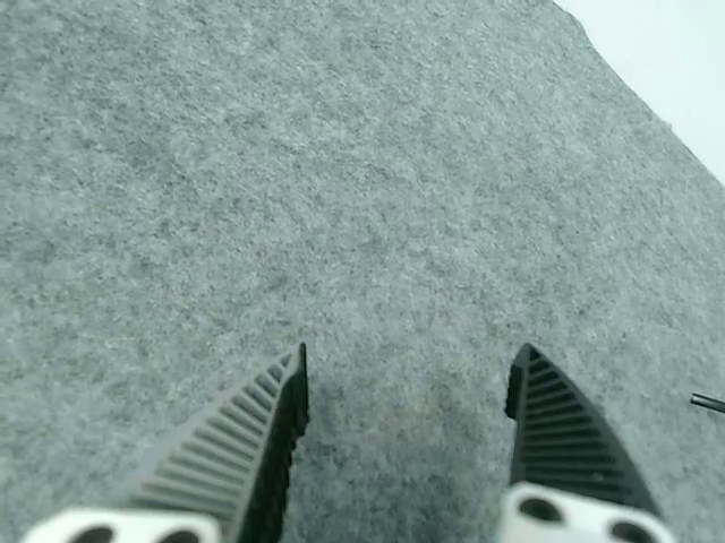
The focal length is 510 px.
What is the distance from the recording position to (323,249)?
0.679 feet

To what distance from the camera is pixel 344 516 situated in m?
0.168

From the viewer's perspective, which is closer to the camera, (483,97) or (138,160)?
(138,160)

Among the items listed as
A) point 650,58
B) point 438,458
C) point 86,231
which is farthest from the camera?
point 650,58

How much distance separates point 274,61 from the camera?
0.238 m

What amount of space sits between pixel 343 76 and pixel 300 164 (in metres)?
0.065

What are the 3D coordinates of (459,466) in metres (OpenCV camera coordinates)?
(0.038, 0.074, 0.195)

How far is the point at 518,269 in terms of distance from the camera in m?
0.254

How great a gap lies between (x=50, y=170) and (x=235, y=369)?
0.091m

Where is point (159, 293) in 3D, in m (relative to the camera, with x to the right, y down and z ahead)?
(-0.067, 0.007, 0.171)

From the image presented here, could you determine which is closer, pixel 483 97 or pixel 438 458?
pixel 438 458

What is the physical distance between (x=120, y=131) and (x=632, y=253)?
0.279 m

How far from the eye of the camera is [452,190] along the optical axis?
25.5 centimetres

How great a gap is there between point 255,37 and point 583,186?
0.206 meters

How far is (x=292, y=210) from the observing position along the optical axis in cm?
20.8

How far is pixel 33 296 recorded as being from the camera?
15.4cm

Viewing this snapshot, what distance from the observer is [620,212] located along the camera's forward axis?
31.7cm

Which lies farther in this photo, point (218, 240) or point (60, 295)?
point (218, 240)

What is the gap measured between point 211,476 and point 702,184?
425 millimetres

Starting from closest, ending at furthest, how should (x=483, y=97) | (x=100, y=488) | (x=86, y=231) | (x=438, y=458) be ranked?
(x=100, y=488)
(x=86, y=231)
(x=438, y=458)
(x=483, y=97)

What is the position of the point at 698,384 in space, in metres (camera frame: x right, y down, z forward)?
(0.186, 0.061, 0.281)

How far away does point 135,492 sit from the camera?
0.077 metres

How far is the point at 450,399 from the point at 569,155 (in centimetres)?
19.1
